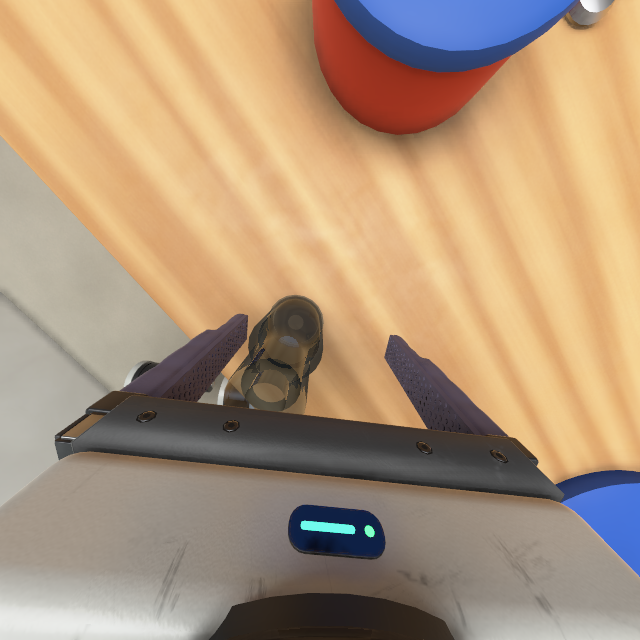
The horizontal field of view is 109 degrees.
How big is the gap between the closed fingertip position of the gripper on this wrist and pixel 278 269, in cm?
10.4

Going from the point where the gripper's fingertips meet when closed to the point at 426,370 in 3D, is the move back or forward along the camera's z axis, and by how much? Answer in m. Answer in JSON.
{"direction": "back", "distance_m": 0.063}

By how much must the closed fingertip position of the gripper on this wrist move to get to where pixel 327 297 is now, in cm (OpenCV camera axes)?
(1.1, -4.3, 6.5)

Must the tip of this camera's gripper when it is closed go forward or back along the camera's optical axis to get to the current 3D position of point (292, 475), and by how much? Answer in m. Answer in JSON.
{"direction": "back", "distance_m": 0.153}

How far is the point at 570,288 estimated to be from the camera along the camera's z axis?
0.886 feet

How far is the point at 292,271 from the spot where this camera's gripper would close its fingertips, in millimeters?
97

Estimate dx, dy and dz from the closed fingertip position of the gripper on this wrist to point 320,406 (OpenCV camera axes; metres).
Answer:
(0.002, 0.103, 0.102)

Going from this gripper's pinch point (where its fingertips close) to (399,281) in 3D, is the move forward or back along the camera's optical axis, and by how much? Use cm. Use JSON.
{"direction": "forward", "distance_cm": 6.0}

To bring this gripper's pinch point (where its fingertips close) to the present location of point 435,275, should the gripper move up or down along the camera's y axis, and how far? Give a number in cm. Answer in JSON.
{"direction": "up", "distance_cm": 6.8}

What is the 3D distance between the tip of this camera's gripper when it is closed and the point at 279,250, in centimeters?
11.7

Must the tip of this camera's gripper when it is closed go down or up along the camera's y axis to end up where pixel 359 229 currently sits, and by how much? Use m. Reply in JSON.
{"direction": "up", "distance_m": 0.117}

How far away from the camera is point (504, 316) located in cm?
27.9

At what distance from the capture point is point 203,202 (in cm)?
24.6

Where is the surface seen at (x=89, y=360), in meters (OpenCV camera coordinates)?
(-1.120, 0.197, 1.099)

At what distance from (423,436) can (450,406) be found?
0.164 feet

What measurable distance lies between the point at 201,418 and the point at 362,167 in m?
0.267

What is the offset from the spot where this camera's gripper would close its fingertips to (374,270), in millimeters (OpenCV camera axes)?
(65, -73, 57)

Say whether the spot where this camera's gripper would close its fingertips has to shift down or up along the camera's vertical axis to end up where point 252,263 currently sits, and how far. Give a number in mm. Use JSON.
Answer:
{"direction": "up", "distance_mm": 81}

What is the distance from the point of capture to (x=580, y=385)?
303 mm

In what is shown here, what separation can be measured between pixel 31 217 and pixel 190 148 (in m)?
1.297
